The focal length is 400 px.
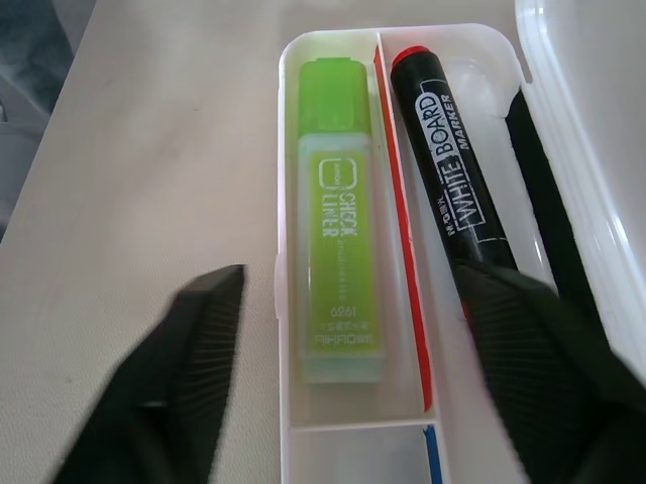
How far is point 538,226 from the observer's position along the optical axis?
0.133m

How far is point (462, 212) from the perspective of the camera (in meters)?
0.122

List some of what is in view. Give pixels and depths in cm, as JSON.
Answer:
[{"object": "white hinged plastic pencil case", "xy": [286, 332], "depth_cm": 11.3}]

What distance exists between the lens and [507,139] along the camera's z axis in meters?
0.147

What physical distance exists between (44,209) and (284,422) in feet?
0.379

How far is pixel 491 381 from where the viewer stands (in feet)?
0.271

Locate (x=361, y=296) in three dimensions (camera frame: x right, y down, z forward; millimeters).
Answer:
(13, 16, 114)

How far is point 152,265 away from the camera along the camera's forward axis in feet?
0.440

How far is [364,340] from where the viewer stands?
0.109 metres

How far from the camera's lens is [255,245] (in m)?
0.135

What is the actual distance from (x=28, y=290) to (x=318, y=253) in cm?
9.8

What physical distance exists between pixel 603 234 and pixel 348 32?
0.115 m

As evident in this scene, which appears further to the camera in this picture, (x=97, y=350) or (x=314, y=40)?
(x=314, y=40)

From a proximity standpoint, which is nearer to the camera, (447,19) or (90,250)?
(90,250)

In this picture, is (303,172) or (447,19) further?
(447,19)

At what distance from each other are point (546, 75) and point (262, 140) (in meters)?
0.109

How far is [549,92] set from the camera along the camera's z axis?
14.3 centimetres

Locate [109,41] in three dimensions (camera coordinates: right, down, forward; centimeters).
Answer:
(-9.3, -9.0, 17.7)
